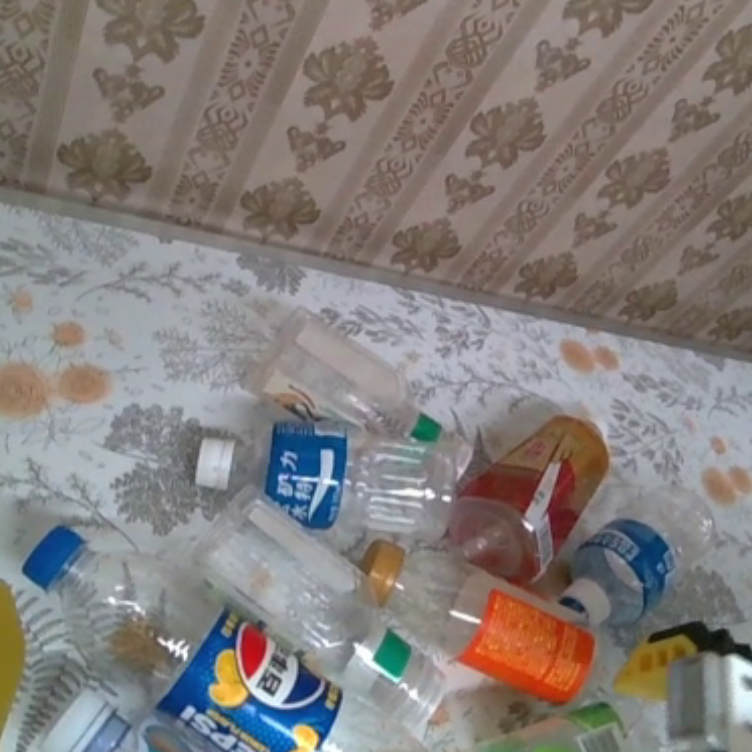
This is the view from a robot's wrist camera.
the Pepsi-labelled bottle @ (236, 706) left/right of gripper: left
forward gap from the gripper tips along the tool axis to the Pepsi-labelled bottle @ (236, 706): 18.8 centimeters
